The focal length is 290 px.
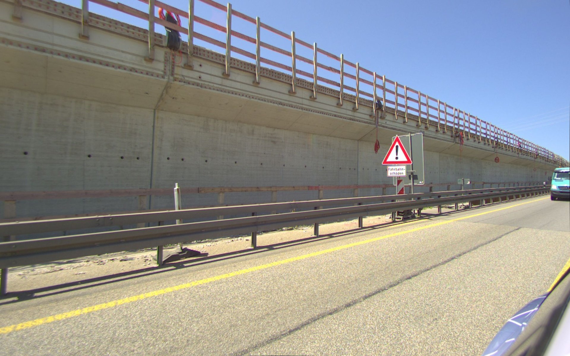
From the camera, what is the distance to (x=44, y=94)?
6898mm

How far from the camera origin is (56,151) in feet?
23.0

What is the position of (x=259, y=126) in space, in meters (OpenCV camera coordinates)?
(-0.80, -1.71, 10.93)

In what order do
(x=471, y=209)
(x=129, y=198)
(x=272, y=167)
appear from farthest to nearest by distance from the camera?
(x=471, y=209) → (x=272, y=167) → (x=129, y=198)

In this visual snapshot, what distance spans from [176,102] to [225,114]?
1.67 m

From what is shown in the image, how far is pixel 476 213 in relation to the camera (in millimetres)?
12082

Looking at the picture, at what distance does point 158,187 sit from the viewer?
8.55m

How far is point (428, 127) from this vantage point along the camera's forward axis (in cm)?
1772

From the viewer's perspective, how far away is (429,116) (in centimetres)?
1759

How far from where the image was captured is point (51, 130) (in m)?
6.95

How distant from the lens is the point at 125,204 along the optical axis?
7.94 metres

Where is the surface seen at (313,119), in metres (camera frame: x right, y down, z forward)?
(1.28, -2.12, 11.78)

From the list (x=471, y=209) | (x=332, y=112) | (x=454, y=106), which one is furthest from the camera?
(x=454, y=106)

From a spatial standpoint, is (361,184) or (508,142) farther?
(508,142)

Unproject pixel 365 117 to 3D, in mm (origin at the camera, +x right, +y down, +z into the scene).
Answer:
(3907, -2530, 13595)

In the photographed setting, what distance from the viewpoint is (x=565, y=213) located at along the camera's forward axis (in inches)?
485

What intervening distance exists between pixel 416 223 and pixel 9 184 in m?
11.0

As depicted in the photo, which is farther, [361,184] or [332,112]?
[361,184]

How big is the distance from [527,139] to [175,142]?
42290 millimetres

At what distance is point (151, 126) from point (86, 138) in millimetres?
1617

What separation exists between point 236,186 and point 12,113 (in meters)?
5.30

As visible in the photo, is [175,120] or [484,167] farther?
[484,167]

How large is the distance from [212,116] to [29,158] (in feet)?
15.7
